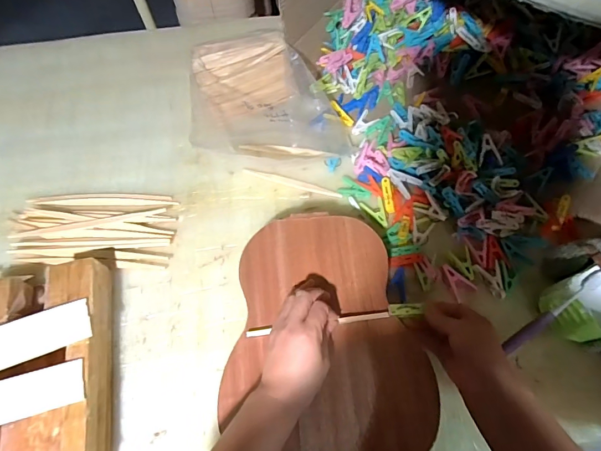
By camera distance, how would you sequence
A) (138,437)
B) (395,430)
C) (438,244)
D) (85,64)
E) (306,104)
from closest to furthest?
(395,430) → (138,437) → (438,244) → (306,104) → (85,64)

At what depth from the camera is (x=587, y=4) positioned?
14.94 inches

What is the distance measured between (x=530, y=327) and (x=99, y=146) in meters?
0.728

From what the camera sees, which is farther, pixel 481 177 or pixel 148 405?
pixel 481 177

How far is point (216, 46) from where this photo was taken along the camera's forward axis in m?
0.721

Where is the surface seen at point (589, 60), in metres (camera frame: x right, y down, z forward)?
(0.545, -0.310, 0.710)

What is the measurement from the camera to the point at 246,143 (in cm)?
67.4

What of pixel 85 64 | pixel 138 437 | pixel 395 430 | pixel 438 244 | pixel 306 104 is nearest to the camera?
pixel 395 430

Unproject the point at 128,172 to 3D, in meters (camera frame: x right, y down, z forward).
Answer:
(-0.292, -0.091, 0.656)

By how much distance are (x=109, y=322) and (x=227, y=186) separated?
269 mm

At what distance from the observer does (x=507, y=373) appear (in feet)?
1.235

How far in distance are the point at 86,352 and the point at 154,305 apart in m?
0.107

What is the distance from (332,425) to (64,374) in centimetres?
48.2

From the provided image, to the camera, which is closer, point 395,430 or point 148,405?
point 395,430

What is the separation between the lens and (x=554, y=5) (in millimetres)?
383

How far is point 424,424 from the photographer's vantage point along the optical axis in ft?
1.377

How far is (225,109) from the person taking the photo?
0.686 metres

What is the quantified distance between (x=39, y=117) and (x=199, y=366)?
0.563 meters

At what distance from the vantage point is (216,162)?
26.16 inches

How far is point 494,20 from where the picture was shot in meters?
0.722

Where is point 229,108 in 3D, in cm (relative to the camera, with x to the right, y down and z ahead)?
(-12.7, -20.9, 68.7)

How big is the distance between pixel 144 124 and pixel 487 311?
2.153 ft

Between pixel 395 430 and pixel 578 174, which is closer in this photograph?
pixel 395 430
